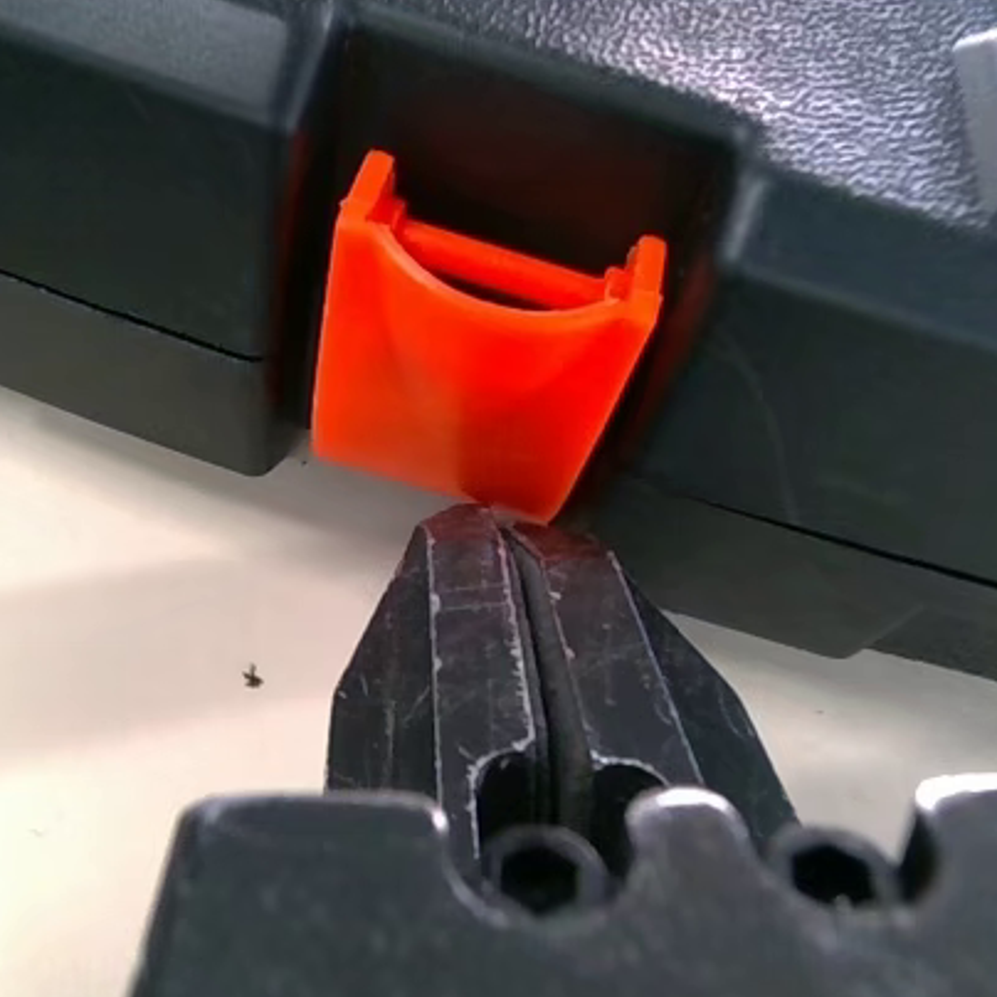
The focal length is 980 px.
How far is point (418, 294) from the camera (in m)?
0.07
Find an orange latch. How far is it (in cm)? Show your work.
Pixel: (484, 361)
Opposite edges: (323, 296), (625, 391)
Apparent size = √((625 - 323)² + (391 - 296)²) = 317 px
Real size ≈ 2.5 cm
Depth = focal length · real size / apparent size = 980 · 2.5 / 317 = 7.7 cm
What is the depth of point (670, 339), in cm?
7.5
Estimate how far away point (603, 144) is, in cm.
7.2
